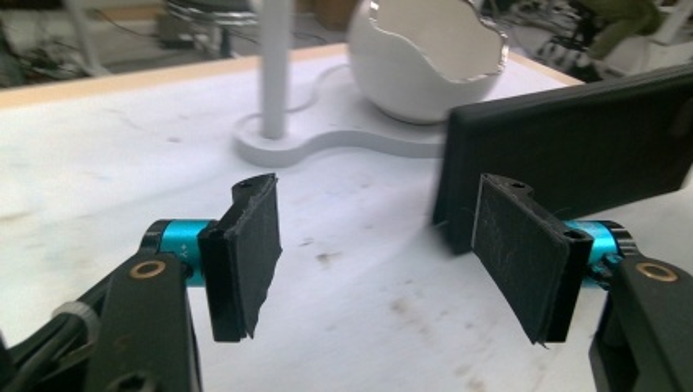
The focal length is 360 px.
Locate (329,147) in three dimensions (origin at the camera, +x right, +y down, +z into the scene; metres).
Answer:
(-0.014, -0.040, 0.294)

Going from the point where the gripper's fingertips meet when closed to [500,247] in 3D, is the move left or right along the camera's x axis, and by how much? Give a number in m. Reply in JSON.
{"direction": "right", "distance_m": 0.030}

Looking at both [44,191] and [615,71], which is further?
[615,71]

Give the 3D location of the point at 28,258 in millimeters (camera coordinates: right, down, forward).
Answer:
(-162, 32, 180)

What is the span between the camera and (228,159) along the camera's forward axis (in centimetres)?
26.4

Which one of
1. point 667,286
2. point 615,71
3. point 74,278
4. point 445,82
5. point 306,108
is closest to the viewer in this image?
point 667,286

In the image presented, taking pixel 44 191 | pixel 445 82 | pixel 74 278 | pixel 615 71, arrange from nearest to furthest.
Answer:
pixel 74 278
pixel 44 191
pixel 445 82
pixel 615 71

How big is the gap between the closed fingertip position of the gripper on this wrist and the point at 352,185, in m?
0.151

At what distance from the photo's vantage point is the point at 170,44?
1918mm

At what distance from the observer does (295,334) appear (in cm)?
17.2

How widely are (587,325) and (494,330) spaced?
6.0 centimetres

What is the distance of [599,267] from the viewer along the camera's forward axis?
2.90 inches

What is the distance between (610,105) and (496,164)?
0.258 ft

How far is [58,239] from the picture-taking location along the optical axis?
0.191 meters

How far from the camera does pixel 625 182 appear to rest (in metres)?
0.252

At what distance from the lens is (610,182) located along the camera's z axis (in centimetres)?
24.7

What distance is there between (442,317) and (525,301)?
4.74 inches

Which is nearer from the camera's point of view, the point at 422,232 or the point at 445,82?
the point at 422,232

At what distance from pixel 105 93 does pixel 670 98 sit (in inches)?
16.62

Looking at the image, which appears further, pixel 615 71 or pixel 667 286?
pixel 615 71

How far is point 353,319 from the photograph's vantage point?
0.183m

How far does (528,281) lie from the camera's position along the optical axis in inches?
3.06

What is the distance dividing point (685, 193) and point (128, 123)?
1.631ft

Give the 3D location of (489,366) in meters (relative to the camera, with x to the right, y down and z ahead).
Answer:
(0.071, 0.085, 0.175)

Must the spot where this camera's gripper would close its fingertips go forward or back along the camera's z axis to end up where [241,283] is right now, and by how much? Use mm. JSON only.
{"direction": "back", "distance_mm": 39}

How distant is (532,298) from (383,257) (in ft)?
0.465

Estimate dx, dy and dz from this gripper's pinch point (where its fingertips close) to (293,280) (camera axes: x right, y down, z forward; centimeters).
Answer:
(-3.9, 3.9, 8.1)
